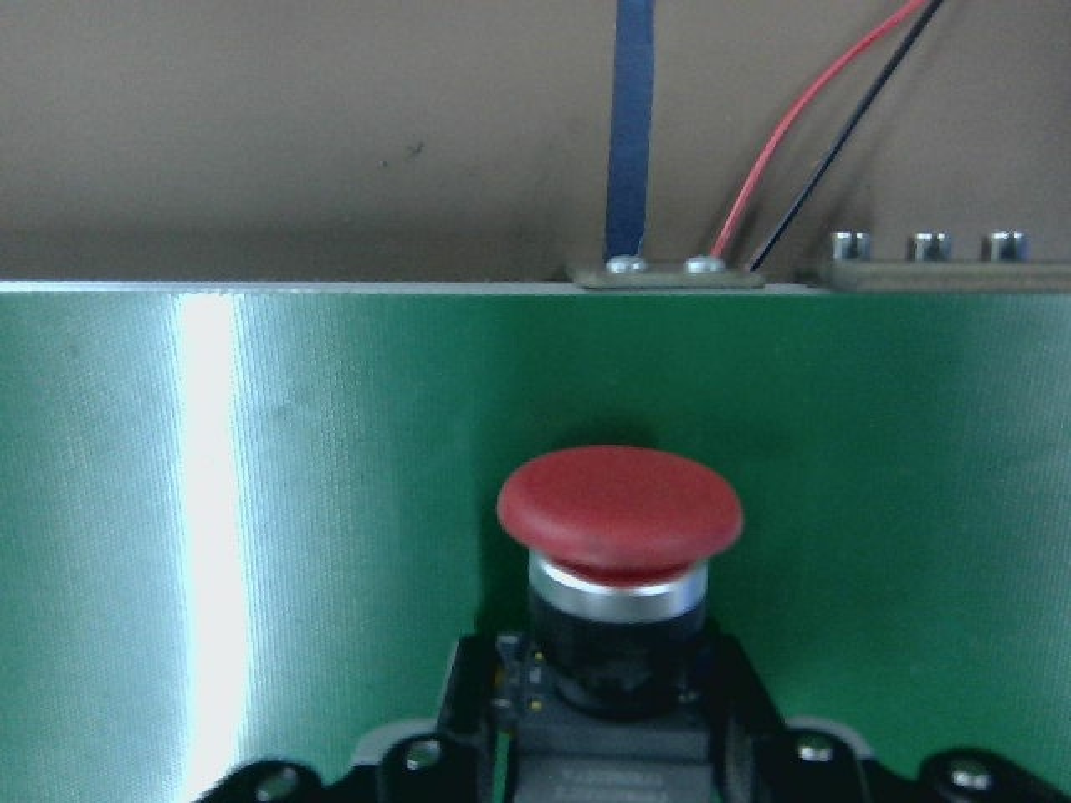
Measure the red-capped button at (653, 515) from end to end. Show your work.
Actual size ≈ 4.1 cm
Opposite edges: (499, 515), (742, 515)
Apparent size = 742 - 499 = 243 px
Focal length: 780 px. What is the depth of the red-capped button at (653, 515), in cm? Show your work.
Distance from the camera = focal length · actual size / apparent size = 780 · 4.1 / 243 = 13.2 cm
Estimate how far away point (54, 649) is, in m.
0.160
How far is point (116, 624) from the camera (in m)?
0.158
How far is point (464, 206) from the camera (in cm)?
20.7
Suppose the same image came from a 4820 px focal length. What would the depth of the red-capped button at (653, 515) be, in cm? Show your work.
Distance from the camera = focal length · actual size / apparent size = 4820 · 4.1 / 243 = 81.3 cm
